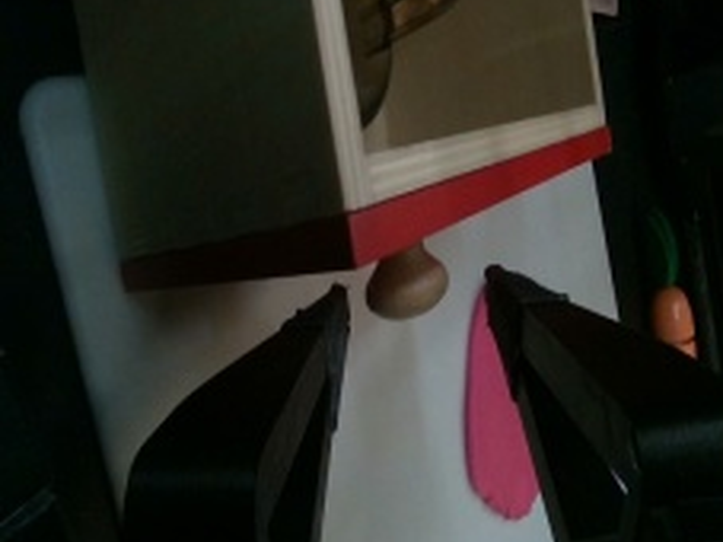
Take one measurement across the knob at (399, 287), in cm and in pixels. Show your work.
Real size ~ 2.1 cm
Opposite edges: (366, 304), (443, 265)
Size in the image = sqrt((443 - 366)**2 + (304 - 265)**2) = 86 px
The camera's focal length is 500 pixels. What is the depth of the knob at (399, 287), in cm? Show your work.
Distance = focal length * real size / size in the image = 500 * 2.1 / 86 = 12.2 cm
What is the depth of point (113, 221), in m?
0.12
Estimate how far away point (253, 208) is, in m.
0.08
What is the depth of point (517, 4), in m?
0.16
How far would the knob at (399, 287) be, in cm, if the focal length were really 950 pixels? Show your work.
Distance = focal length * real size / size in the image = 950 * 2.1 / 86 = 23.2 cm
